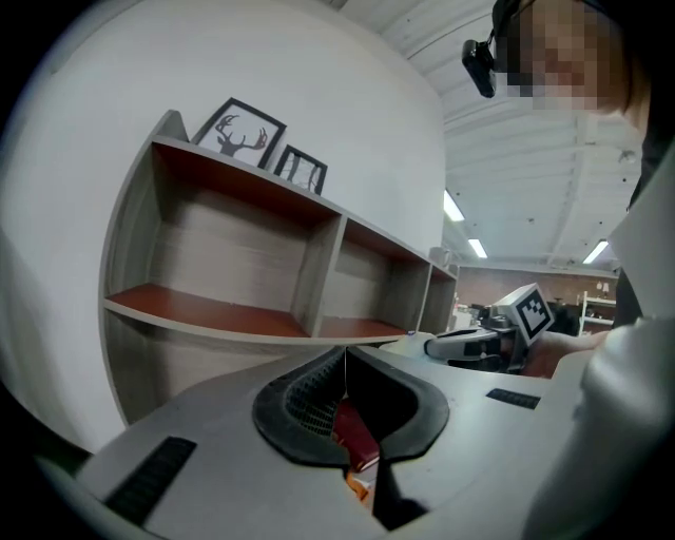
Q: camera-to-spot at pixel [449, 168] minus camera-to-spot at pixel [351, 184] in centimeters? Round it.
A: 121 centimetres
Q: Could you check if the spot at pixel [325, 254] is closer to the camera than 60 centimetres? Return a boolean.
A: true
Q: Can you see whether the spot at pixel [291, 373] or the spot at pixel [464, 224] is farther from the camera?
A: the spot at pixel [464, 224]
Q: Estimate the camera's range to the spot at pixel [458, 213]. Give it in centimeters. Round it.
A: 190 centimetres
Q: Work out how far the spot at pixel [458, 213] is from the spot at pixel [291, 373]. Give it in centimeters. Round it.
A: 262 centimetres
Q: In this photo, does the spot at pixel [277, 273] lie less than 20 centimetres from the point the shot was taken from? Return a boolean.
A: false
Q: Can you measure the spot at pixel [464, 224] to the spot at pixel [277, 273] in centimeters? Round it.
A: 370 centimetres
